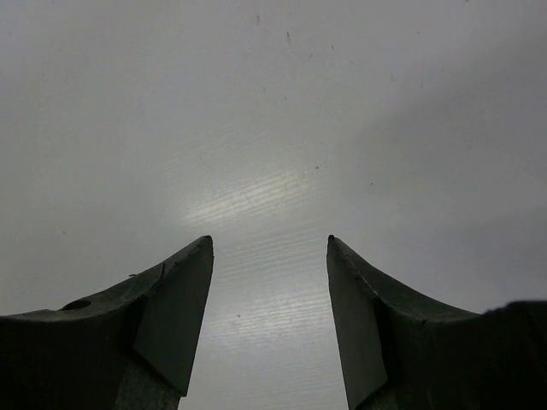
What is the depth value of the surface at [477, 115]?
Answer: 25.3 cm from the camera.
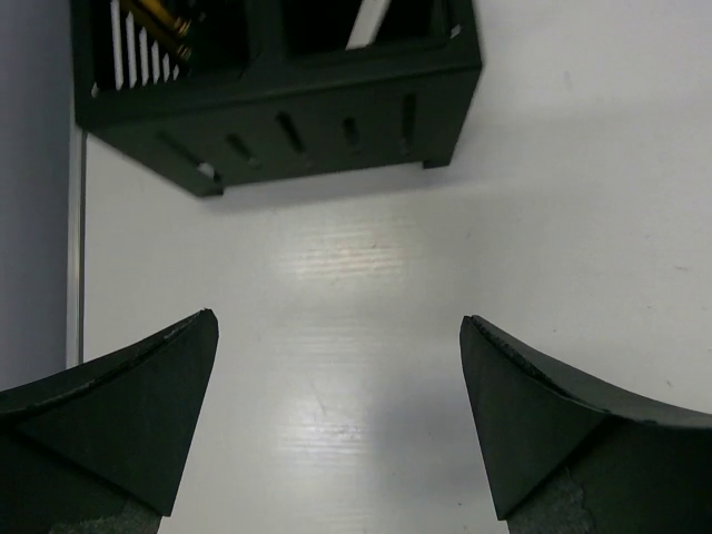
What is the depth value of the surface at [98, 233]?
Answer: 33.5 cm from the camera.
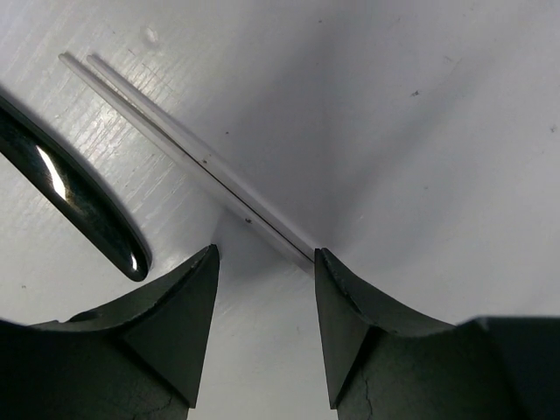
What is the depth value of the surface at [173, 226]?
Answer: 14.3 cm from the camera.
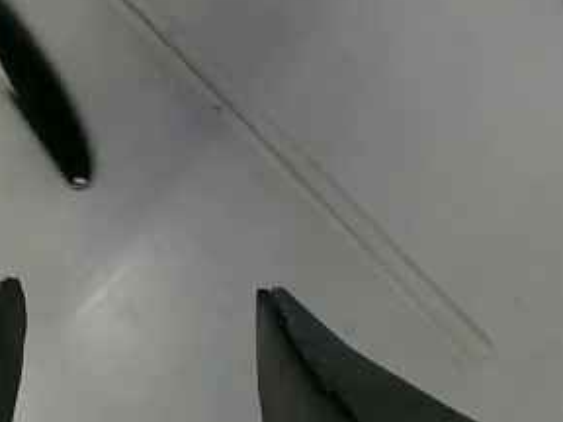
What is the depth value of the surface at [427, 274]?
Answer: 30.9 cm from the camera.
